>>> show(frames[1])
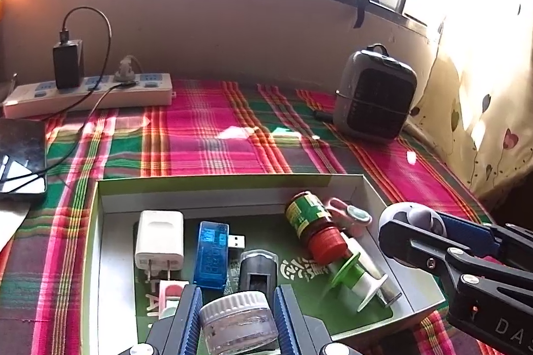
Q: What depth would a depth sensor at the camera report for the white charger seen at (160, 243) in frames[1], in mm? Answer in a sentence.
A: The depth is 198 millimeters.
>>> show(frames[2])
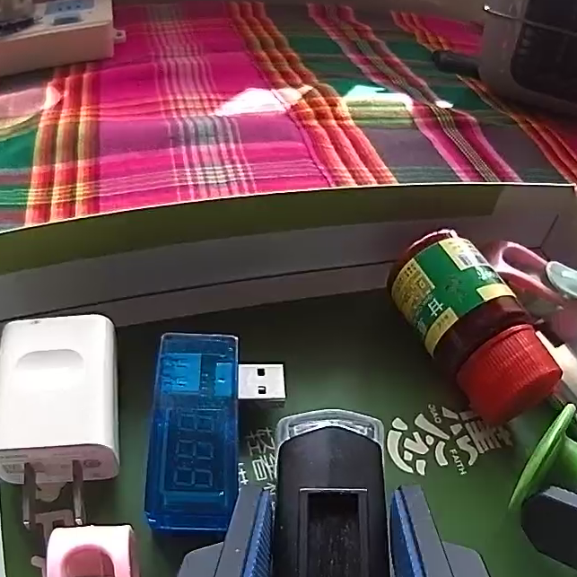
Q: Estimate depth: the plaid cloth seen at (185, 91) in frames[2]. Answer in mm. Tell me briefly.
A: Around 267 millimeters.
